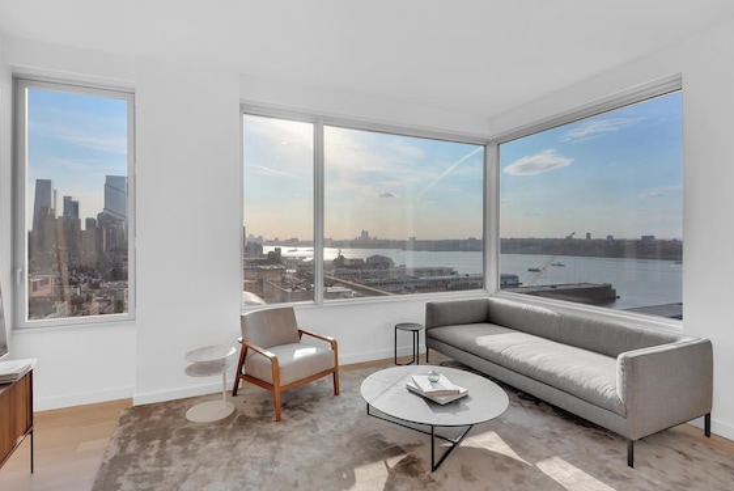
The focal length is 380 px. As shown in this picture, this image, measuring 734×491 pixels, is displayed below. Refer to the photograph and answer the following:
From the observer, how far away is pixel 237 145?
11.9 ft

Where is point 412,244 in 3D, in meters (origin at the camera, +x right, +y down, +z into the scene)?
(0.57, -0.02, 4.89)

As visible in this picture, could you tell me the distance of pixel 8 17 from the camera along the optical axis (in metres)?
2.68

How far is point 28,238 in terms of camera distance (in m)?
3.20

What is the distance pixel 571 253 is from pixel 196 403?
4073 mm

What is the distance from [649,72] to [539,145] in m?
1.40

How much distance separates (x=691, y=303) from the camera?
121 inches

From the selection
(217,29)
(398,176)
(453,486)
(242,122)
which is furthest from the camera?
(398,176)

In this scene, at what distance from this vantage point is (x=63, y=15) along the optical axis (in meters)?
2.67

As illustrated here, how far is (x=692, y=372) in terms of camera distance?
2.73 metres

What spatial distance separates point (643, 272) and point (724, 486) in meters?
1.79

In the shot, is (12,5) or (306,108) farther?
(306,108)

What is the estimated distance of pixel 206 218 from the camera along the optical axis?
3.53 meters

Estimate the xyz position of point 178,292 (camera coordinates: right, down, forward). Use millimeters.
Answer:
(-1705, 423, 3422)

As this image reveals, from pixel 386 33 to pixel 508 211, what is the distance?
117 inches

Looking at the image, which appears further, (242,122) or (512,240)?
(512,240)

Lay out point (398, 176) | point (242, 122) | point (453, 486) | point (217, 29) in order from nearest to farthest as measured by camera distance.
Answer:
point (453, 486), point (217, 29), point (242, 122), point (398, 176)

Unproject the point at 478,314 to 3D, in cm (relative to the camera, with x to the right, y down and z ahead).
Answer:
(130, 81, 459)

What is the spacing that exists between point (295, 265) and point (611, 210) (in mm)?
3273

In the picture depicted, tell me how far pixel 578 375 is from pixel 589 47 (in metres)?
2.63

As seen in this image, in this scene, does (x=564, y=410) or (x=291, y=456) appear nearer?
(x=291, y=456)

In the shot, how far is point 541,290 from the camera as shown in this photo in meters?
4.69

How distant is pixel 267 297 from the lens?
4.05m
